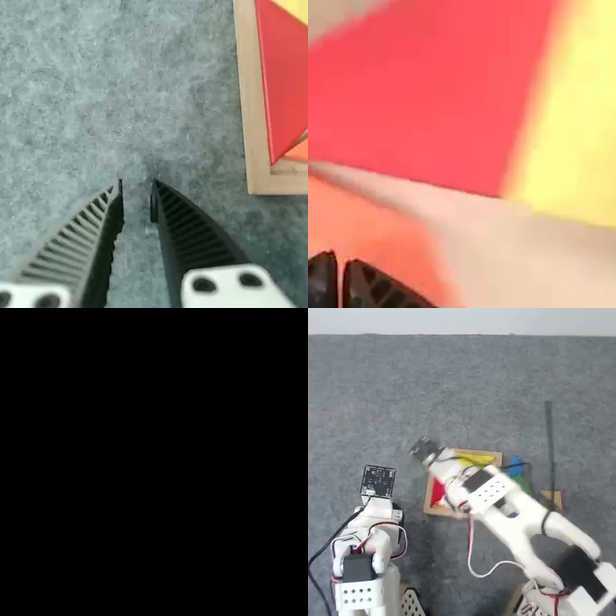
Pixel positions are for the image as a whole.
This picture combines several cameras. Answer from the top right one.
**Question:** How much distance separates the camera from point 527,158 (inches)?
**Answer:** 5.3 inches

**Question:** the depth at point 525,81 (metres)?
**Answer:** 0.132 metres

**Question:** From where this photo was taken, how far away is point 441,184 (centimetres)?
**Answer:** 13.2 centimetres

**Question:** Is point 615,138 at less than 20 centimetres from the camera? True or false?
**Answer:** True

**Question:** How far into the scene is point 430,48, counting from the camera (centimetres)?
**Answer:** 12.9 centimetres

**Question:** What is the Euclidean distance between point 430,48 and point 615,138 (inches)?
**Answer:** 1.7 inches

